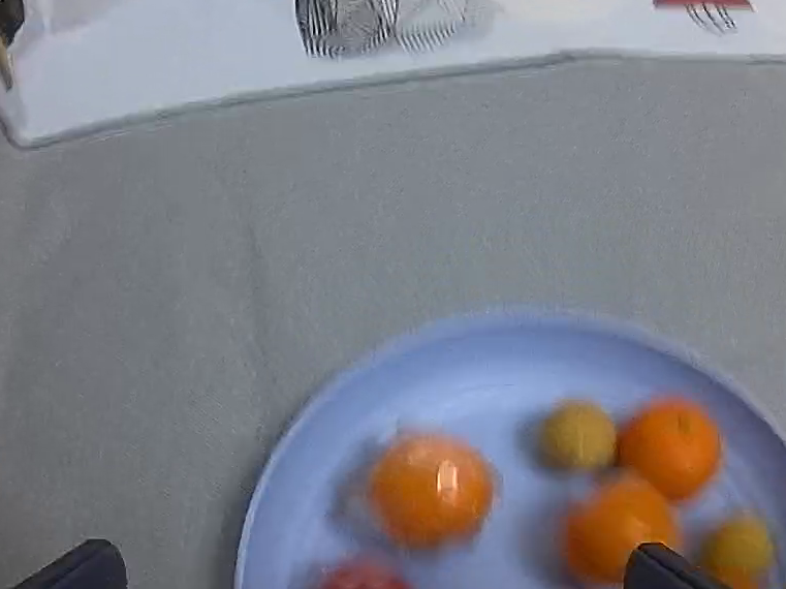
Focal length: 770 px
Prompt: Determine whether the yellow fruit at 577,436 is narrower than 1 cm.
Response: no

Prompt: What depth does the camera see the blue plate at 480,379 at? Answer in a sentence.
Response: The camera is separated from the blue plate at 480,379 by 28 cm.

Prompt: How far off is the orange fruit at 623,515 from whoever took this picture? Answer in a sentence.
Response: In this image, the depth of the orange fruit at 623,515 is roughly 23 cm.

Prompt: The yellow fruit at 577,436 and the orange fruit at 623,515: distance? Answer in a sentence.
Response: The direct distance between the yellow fruit at 577,436 and the orange fruit at 623,515 works out to 4 cm.

